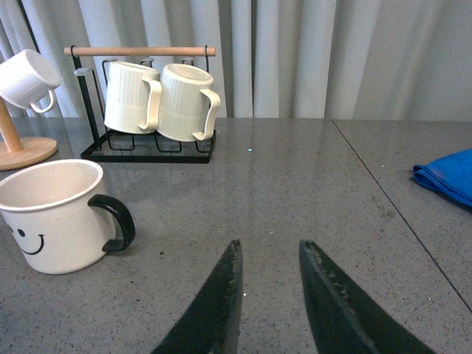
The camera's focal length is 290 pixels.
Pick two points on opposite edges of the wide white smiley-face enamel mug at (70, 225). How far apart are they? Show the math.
Actual size: about 12.2 cm
Edges: (41, 164), (90, 265)
Size in the image = sqrt((90 - 41)^2 + (265 - 164)^2) = 112 px
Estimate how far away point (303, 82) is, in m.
0.706
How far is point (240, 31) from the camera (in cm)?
63.7
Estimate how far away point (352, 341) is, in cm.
6.2
